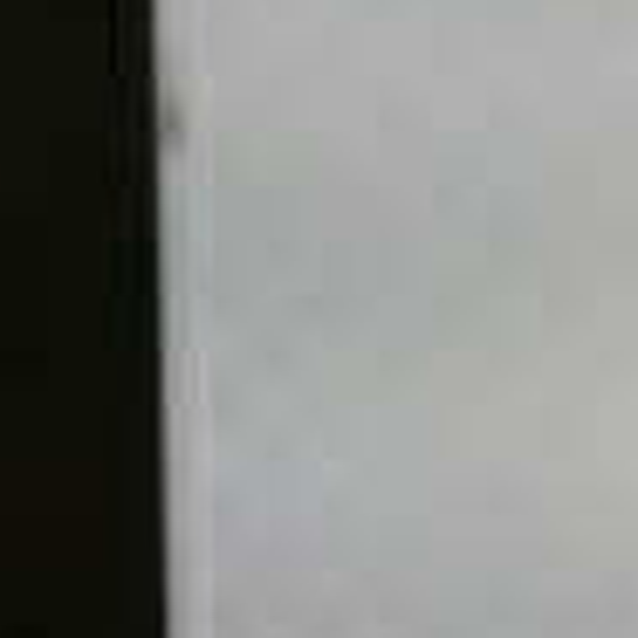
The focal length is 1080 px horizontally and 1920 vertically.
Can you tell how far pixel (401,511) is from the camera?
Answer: Around 4.0 inches.
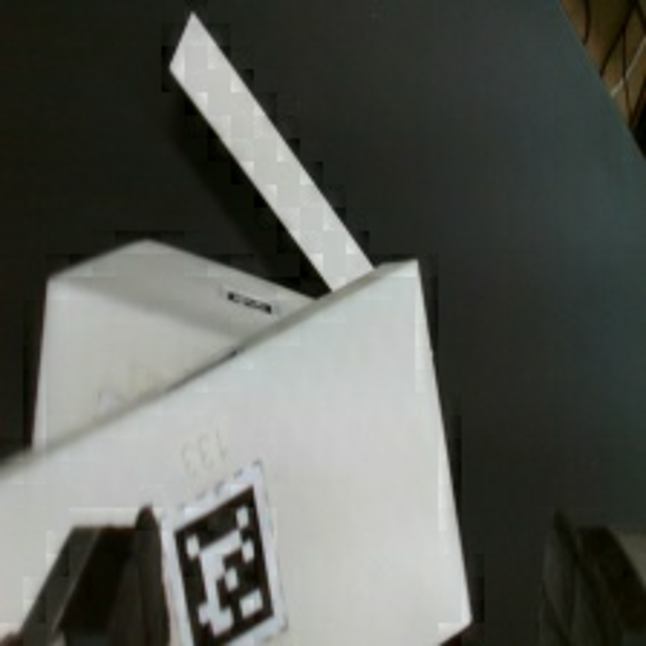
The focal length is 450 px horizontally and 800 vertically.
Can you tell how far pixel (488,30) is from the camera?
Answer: Around 11.4 inches.
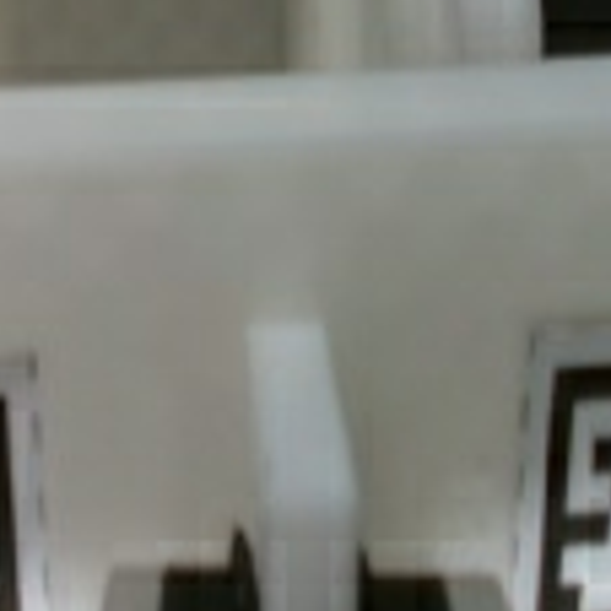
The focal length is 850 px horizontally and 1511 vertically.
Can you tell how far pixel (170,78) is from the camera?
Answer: Around 5.8 inches.
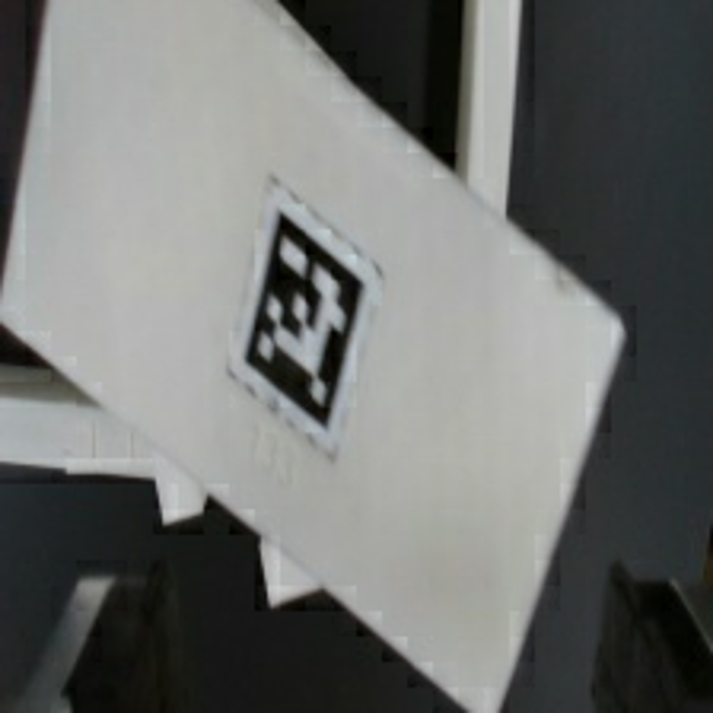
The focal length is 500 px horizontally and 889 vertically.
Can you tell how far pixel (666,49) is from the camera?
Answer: Around 10.7 inches.
